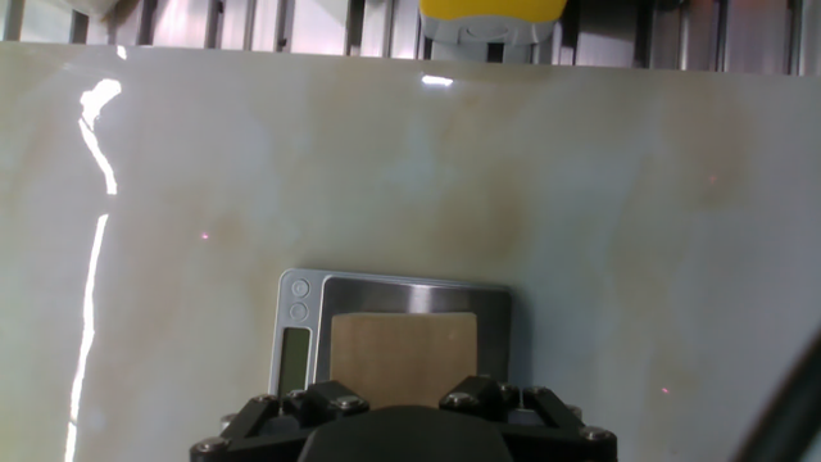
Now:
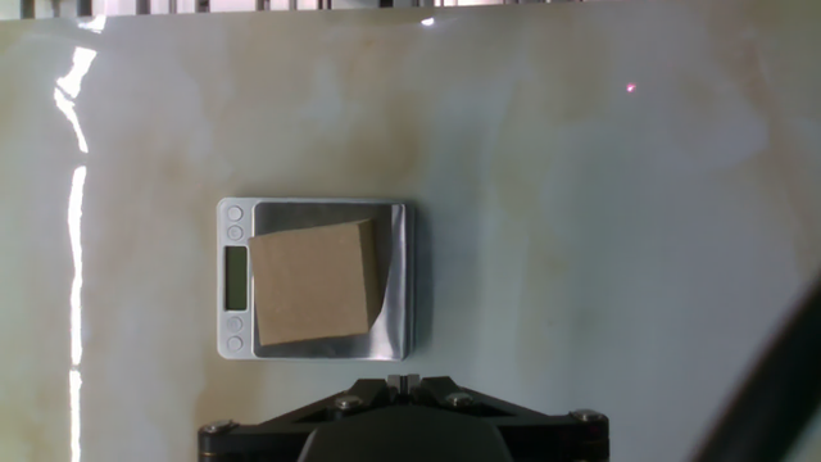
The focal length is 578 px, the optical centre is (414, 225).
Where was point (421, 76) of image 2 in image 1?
[531, 142]
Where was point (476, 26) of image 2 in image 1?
[599, 90]
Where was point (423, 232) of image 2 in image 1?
[523, 328]
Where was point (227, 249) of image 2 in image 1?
[286, 331]
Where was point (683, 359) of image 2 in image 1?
out of view
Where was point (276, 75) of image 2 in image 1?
[359, 128]
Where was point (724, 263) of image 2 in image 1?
out of view
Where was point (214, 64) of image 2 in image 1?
[288, 112]
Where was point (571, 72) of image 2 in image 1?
[710, 151]
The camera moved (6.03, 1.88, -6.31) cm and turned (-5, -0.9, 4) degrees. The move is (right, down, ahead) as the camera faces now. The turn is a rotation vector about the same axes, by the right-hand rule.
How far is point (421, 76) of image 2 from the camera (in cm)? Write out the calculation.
Match in image 1: (531, 142)
Lens distortion: small
With the camera's turn undone = (531, 142) rotated by (5, 0.9, -4) degrees = (535, 81)
Shift in x = 535 - 421 = 114 px
Pixels from centre = 535 - 414 = 121 px
Depth = (focal length * move right - pixels from centre * move ahead) / shift = (578 * 6.03 - 121 * (-6.31)) / 114 = (3485.34 - (-763.51)) / 114 = 4248.85 / 114 = 37.3 cm
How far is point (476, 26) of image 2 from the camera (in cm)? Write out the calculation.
Match in image 1: (599, 90)
Lens distortion: small
With the camera's turn undone = (599, 90) rotated by (5, 0.9, -4) degrees = (602, 21)
Shift in x = 602 - 476 = 126 px
Pixels from centre = 602 - 414 = 188 px
Depth = (focal length * move right - pixels from centre * move ahead) / shift = (578 * 6.03 - 188 * (-6.31)) / 126 = (3485.34 - (-1186.28)) / 126 = 4671.62 / 126 = 37.1 cm
